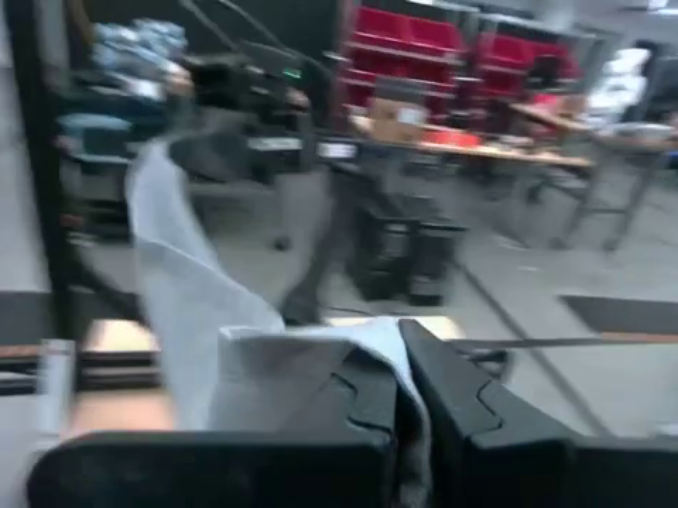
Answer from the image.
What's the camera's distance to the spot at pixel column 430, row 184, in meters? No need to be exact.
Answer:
It's roughly 4.05 meters from the lens.
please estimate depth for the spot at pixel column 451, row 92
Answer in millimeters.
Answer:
It's roughly 3996 millimeters from the lens.
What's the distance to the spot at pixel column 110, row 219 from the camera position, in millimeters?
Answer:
Maybe 2540 millimeters.
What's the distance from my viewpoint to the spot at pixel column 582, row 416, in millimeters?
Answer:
I'd estimate 2021 millimeters.
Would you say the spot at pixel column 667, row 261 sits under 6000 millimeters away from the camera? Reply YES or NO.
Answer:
YES
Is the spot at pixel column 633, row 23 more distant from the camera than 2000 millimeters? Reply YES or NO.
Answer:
YES
